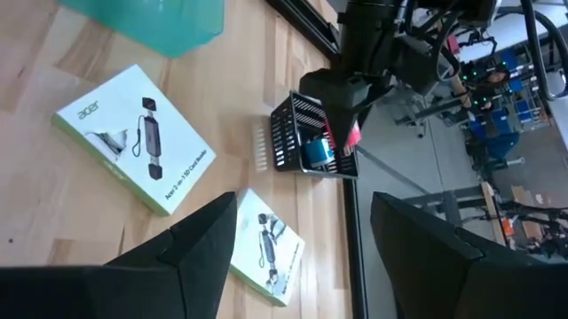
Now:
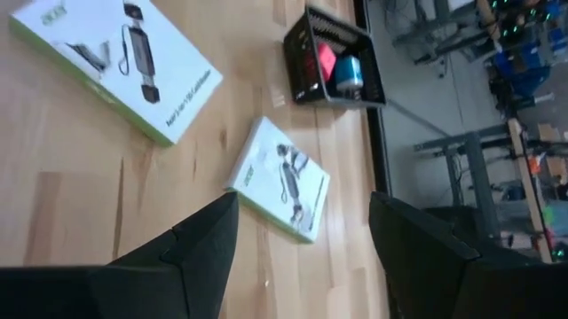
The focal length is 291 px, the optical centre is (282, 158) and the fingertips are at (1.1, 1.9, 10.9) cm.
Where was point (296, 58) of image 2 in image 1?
[280, 133]
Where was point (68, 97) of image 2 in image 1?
[87, 174]
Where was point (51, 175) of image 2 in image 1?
[64, 241]
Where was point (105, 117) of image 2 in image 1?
[115, 191]
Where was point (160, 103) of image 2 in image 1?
[162, 179]
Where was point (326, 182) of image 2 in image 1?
[301, 247]
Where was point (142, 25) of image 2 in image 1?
[155, 114]
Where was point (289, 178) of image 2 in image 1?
[267, 244]
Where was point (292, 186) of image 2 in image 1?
[269, 251]
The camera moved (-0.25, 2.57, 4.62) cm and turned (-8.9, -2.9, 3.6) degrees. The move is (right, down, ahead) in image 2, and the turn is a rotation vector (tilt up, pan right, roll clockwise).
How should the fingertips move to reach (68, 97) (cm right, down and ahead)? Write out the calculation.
Same point in image 1: (87, 174)
Lens distortion: small
Without the rotation = (87, 174) rotated by (8.9, 2.9, -3.6) degrees = (108, 140)
Shift in y = 140 - 97 = 43 px
Pixels from centre = 140 - 158 = -18 px
Depth = (focal length * move down - pixels from centre * move ahead) / shift = (291 * 2.57 - (-18) * 4.62) / 43 = (747.87 - (-83.16)) / 43 = 831.03 / 43 = 19.3 cm
Right of the camera ≈ -14.4 cm
Down from the camera ≈ -4.1 cm
Offset = (right, down, depth) - fingertips = (-14.4, -4.1, 19.3) - (1.1, 1.9, 10.9) = (-15.5, -6.0, 8.4) cm
Between the fingers? no
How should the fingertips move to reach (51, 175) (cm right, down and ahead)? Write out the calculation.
Same point in image 1: (64, 241)
Lens distortion: small
Without the rotation = (64, 241) rotated by (8.9, 2.9, -3.6) degrees = (97, 204)
Shift in x = 97 - 51 = 46 px
Pixels from centre = 97 - 282 = -185 px
Depth = (focal length * move right - pixels from centre * move ahead) / shift = (291 * (-0.25) - (-185) * 4.62) / 46 = (-72.75 - (-854.7)) / 46 = 781.95 / 46 = 17.0 cm
Right of the camera ≈ -13.7 cm
Down from the camera ≈ 1.0 cm
Offset = (right, down, depth) - fingertips = (-13.7, 1.0, 17.0) - (1.1, 1.9, 10.9) = (-14.8, -0.9, 6.1) cm
Between the fingers? no
